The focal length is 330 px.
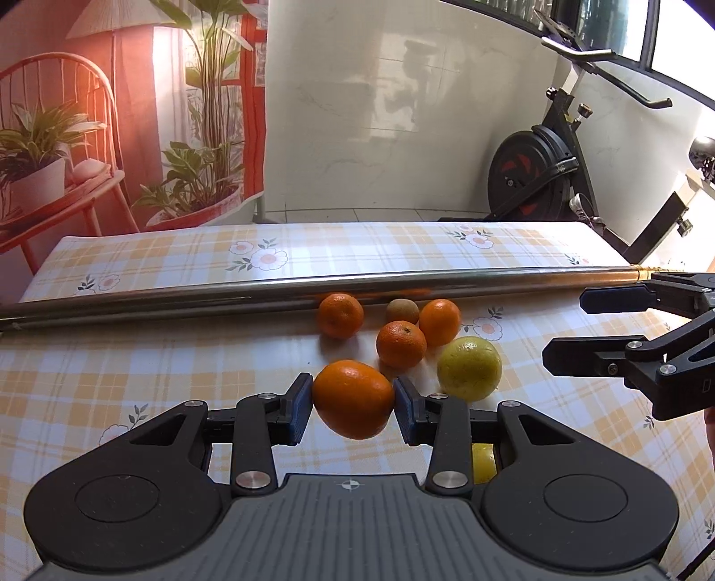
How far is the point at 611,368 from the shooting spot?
0.342ft

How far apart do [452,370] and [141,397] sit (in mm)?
223

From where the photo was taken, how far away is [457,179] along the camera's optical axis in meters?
1.432

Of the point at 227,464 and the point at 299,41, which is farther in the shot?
the point at 299,41

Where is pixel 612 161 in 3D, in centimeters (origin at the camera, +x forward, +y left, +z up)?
(91.1, -100.9, 54.4)

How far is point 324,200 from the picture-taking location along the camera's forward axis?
1.381 m

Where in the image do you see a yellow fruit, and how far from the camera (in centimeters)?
(484, 463), 14.9 centimeters

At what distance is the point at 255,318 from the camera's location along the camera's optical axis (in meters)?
0.272

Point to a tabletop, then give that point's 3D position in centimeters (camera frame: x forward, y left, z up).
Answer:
[133, 356], at (22.5, 17.6, -4.4)

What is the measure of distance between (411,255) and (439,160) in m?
1.186

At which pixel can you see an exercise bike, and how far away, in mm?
(544, 168), 996 mm

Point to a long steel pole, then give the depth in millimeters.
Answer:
(224, 294), 258 millimeters

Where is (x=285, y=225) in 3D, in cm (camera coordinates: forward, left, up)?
(40.7, 8.4, 9.7)

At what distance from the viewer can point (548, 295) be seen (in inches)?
13.34

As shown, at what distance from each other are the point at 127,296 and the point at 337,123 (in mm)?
1157

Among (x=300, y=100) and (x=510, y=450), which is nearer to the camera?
(x=510, y=450)

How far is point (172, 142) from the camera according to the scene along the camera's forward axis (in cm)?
69.6

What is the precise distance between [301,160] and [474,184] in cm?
81.6

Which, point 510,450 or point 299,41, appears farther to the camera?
point 299,41

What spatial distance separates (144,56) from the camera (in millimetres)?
487

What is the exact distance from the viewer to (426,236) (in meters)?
0.407
